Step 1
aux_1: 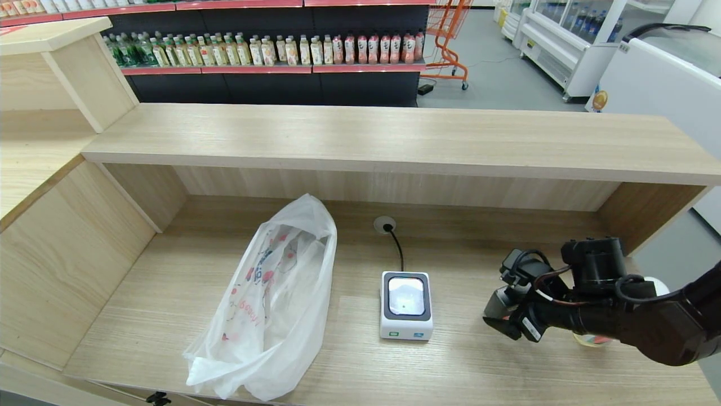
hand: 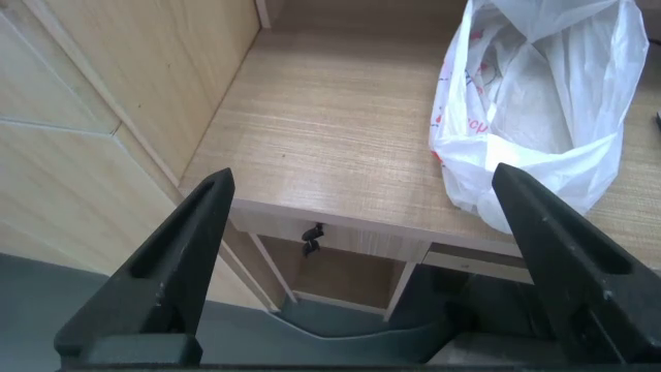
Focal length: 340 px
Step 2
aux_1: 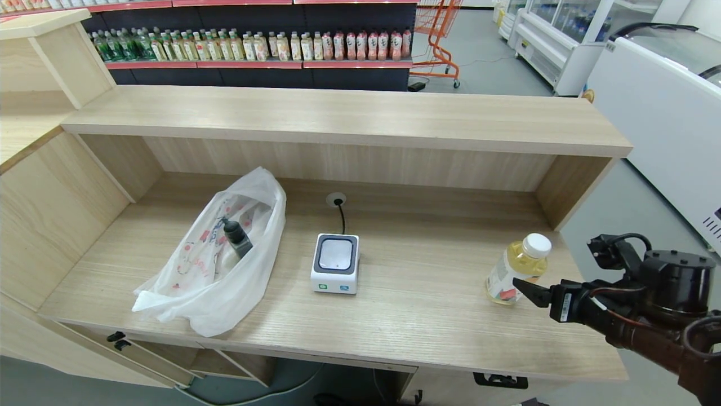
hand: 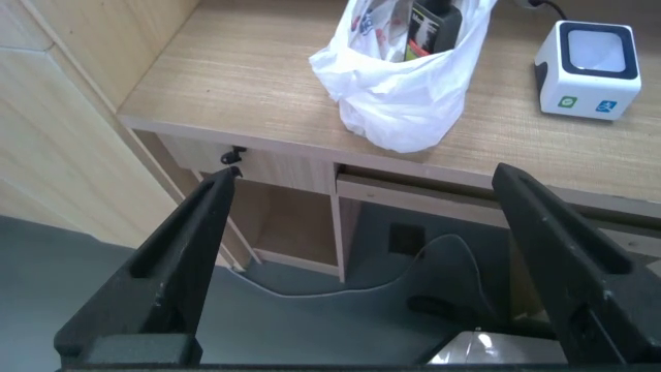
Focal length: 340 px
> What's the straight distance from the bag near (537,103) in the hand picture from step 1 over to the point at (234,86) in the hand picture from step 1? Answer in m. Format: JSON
{"answer_m": 0.413}
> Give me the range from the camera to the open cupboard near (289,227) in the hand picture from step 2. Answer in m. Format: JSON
{"answer_m": 0.999}
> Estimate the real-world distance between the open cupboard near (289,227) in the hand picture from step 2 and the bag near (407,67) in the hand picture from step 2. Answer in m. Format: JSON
{"answer_m": 0.734}
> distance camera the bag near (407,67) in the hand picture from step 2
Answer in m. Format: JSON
{"answer_m": 0.325}
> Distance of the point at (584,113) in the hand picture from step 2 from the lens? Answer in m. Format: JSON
{"answer_m": 0.429}
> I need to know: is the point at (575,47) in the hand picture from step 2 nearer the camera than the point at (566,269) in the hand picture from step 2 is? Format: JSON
{"answer": false}
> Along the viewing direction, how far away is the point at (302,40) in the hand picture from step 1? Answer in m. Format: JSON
{"answer_m": 0.541}
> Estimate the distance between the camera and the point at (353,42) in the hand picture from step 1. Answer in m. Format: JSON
{"answer_m": 0.536}
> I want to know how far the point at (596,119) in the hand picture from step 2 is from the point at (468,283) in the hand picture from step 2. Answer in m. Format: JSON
{"answer_m": 0.672}
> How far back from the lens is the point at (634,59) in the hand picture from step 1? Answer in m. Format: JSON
{"answer_m": 0.338}
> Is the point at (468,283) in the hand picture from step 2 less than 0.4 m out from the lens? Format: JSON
{"answer": false}
